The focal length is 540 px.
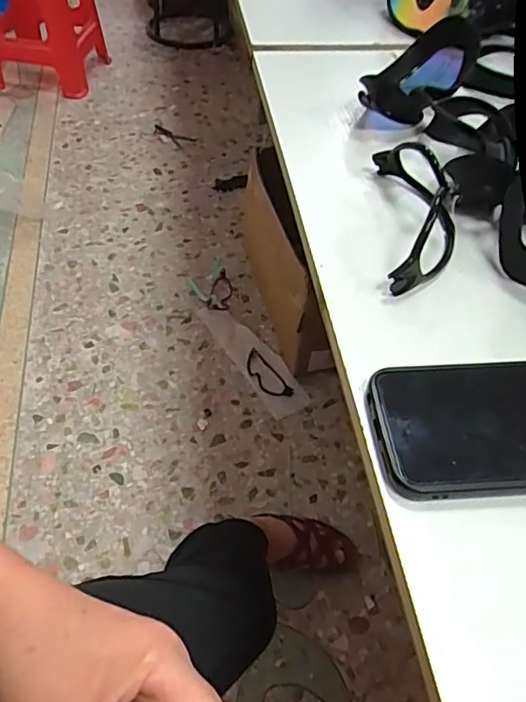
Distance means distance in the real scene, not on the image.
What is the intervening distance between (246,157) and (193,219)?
35.9 cm

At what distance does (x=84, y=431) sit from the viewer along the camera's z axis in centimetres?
113.9

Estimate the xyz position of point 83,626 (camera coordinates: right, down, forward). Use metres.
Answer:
(-0.077, 0.118, 0.228)

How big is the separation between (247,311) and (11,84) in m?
1.443

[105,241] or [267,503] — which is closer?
[267,503]

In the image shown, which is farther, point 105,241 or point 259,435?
point 105,241

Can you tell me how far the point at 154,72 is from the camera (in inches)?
84.02

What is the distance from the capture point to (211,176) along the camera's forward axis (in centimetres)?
172.7

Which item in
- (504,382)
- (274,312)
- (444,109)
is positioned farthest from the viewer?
(274,312)

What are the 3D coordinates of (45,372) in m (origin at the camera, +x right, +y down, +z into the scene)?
(-0.496, 0.050, 1.226)

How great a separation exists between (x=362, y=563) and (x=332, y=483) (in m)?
0.163

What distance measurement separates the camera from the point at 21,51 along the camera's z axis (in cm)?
192.3

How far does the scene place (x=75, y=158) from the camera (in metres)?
1.748

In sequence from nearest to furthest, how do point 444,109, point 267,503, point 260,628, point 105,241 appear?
1. point 444,109
2. point 260,628
3. point 267,503
4. point 105,241

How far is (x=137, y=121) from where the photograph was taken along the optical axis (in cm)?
190.5

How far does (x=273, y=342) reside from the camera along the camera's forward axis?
131.4cm

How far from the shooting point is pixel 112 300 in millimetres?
1374

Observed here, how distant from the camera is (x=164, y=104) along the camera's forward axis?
6.561ft

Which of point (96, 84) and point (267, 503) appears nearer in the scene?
point (267, 503)

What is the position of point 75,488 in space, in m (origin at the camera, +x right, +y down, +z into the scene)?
(-0.371, 0.272, 1.061)

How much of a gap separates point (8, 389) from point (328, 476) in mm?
727

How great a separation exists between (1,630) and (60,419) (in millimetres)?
992

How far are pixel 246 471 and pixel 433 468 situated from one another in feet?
2.820
